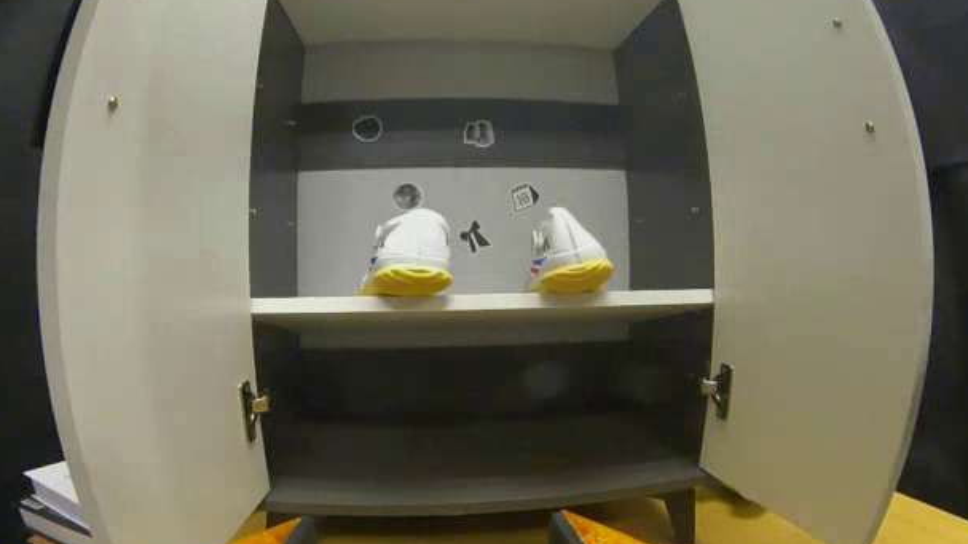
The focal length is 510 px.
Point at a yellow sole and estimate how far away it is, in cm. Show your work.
Pixel: (401, 283)
Edge pixels: (367, 281), (450, 281)
Size in the image = 450 - 367 = 83 px
Physical size ≈ 6.5 cm
Distance = focal length × physical size / size in the image = 510 × 6.5 / 83 = 39.9 cm
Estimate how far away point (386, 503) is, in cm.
42.3
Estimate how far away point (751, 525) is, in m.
0.476
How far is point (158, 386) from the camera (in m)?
0.252
